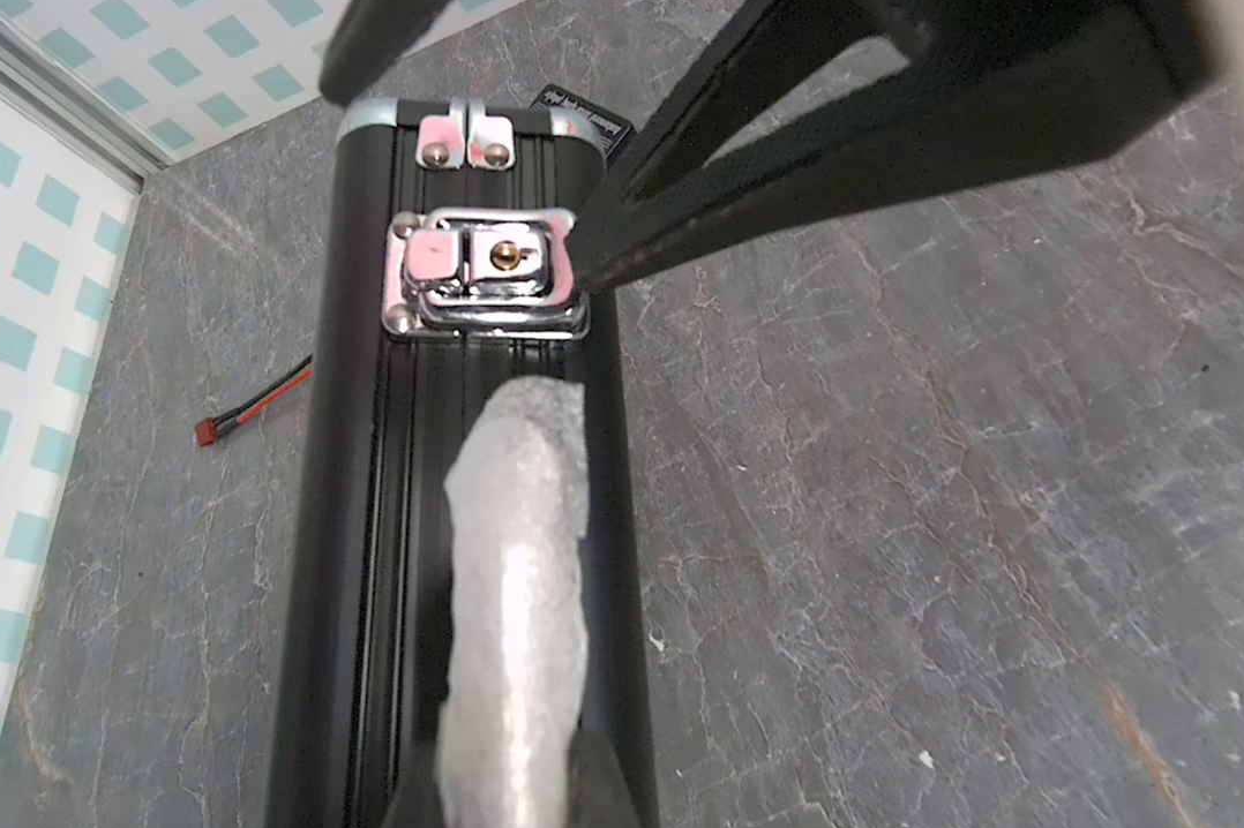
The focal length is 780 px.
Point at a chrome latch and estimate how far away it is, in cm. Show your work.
Position in the image: (479, 272)
Edges: (484, 335), (485, 209)
Span in the image = √((485 − 484)² + (335 − 209)²) = 126 px
True span ≈ 2.5 cm
Depth = focal length × true span / span in the image = 780 × 2.5 / 126 = 15.5 cm
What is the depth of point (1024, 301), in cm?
29.4
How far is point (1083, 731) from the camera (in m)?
0.236
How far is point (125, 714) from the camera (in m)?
0.413
